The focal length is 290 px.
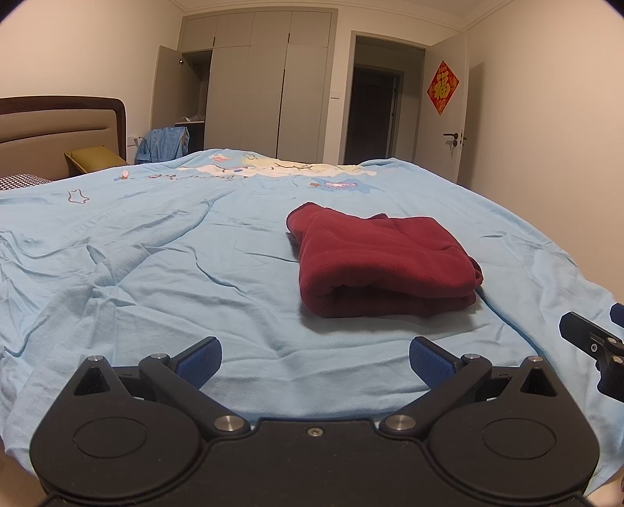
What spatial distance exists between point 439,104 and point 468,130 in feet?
1.344

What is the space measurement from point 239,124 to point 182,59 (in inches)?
45.32

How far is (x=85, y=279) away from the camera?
0.767ft

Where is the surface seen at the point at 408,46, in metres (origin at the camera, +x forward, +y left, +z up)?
(2.355, -0.969, 2.354)

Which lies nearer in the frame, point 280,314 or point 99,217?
point 280,314

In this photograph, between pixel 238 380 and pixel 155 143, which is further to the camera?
pixel 155 143

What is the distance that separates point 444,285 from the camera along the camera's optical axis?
0.853 ft

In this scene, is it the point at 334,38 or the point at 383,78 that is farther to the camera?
the point at 383,78

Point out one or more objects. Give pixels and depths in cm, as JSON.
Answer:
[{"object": "blue bedsheet", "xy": [155, 273], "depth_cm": 28.5}]

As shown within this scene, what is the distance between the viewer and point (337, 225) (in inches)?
14.26

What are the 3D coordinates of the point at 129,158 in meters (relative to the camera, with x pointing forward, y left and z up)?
(2.134, 1.702, 0.997)

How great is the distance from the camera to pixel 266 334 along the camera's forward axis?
237 mm

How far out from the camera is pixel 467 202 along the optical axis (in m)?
0.850

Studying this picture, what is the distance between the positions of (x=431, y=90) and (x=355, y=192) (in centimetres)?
230.7

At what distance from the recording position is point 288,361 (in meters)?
0.211

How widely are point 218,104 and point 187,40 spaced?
0.949 metres

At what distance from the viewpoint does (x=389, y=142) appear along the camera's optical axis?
12.997 ft

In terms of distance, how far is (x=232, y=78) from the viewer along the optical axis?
2.452 metres
